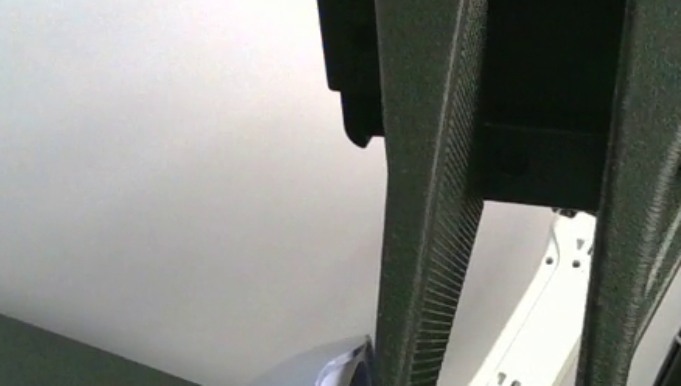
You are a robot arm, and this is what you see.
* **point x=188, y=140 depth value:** 70.3 cm
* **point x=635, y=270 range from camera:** 8.8 cm
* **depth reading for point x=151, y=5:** 68.8 cm
